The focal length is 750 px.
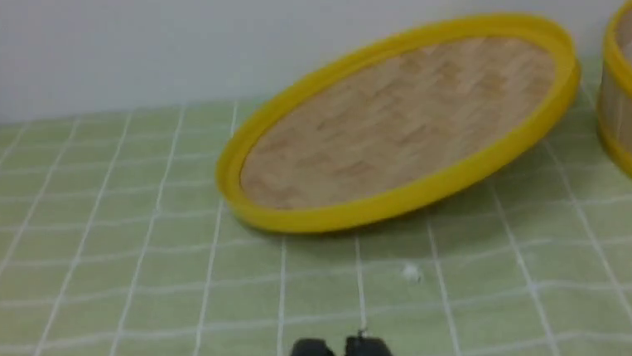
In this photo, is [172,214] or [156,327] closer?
[156,327]

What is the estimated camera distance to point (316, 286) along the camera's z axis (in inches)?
17.85

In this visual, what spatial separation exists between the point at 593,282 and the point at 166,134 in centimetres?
37.1

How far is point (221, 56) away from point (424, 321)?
13.24 inches

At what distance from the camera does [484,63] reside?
56.3cm

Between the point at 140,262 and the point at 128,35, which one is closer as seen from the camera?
the point at 140,262

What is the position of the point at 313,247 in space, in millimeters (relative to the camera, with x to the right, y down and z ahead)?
(-2, 45, 485)

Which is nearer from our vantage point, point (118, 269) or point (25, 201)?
point (118, 269)

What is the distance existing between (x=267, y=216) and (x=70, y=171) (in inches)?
8.91

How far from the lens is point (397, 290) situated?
440 millimetres

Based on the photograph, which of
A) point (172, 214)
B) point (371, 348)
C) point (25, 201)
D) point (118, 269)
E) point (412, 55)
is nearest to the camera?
point (371, 348)

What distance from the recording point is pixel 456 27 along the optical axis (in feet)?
1.990

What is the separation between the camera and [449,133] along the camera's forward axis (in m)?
0.513

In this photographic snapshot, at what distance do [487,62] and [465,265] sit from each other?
181 millimetres

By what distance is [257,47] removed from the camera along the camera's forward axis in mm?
651

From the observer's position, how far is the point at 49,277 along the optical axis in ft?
1.636

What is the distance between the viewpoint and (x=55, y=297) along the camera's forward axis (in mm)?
481

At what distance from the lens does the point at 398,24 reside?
25.07 inches

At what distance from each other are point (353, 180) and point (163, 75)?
24.7cm

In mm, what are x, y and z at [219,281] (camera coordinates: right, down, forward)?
(-61, 66, 470)

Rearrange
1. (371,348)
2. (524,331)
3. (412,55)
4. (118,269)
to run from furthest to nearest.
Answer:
(412,55)
(118,269)
(524,331)
(371,348)

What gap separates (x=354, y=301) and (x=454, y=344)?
2.62 inches

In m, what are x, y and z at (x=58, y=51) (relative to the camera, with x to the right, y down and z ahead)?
(-0.222, -0.109, 0.655)
